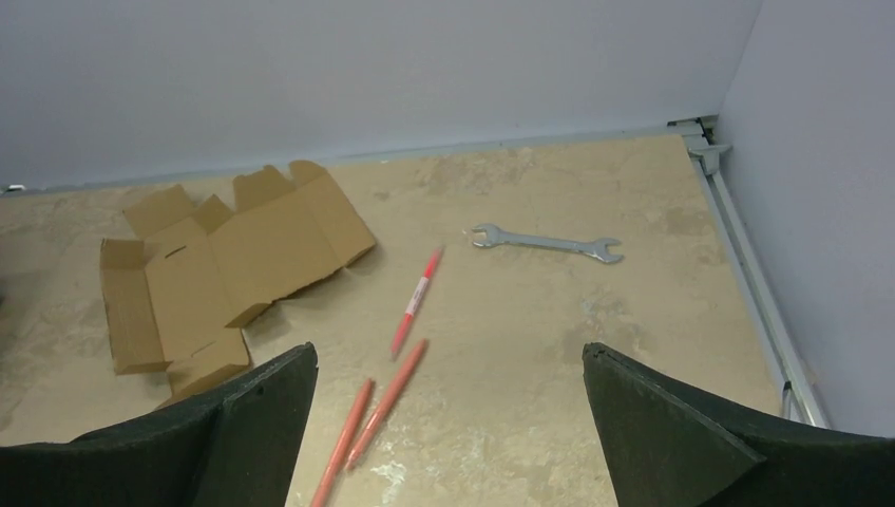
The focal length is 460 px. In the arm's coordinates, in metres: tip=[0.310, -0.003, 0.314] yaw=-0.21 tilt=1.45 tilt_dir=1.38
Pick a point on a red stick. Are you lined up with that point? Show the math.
Red stick: at (412, 361)
Spot straight below the gripper: (514, 498)
Error right in the image ≈ -0.094 m
Error up in the image ≈ 0.129 m
Image right, in the arm's axes = (cos(yaw), sin(yaw)) = (cos(-0.21), sin(-0.21)) = (0.978, -0.208)
Image up, in the arm's axes = (-sin(yaw), cos(yaw)) = (0.208, 0.978)
Move = error right × image right + error up × image up = -0.094 × (0.978, -0.208) + 0.129 × (0.208, 0.978) = (-0.065, 0.146) m
New position = tip + move = (0.310, -0.003) + (-0.065, 0.146) = (0.245, 0.143) m
Distance to move = √((-0.065)² + 0.146²) = 0.160 m
Lined up (within 0.02 m)? 0.160 ≥ 0.02, so no
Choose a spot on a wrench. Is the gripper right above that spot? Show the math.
Wrench: at (594, 248)
Spot straight below the gripper: (514, 498)
Error right in the image ≈ 0.109 m
Error up in the image ≈ 0.249 m
Image right, in the arm's axes = (cos(yaw), sin(yaw)) = (cos(-0.21), sin(-0.21)) = (0.978, -0.208)
Image up, in the arm's axes = (-sin(yaw), cos(yaw)) = (0.208, 0.978)
Move = error right × image right + error up × image up = 0.109 × (0.978, -0.208) + 0.249 × (0.208, 0.978) = (0.158, 0.221) m
New position = tip + move = (0.310, -0.003) + (0.158, 0.221) = (0.468, 0.218) m
Distance to move = √(0.158² + 0.221²) = 0.272 m
Lined up (within 0.02 m)? 0.272 ≥ 0.02, so no
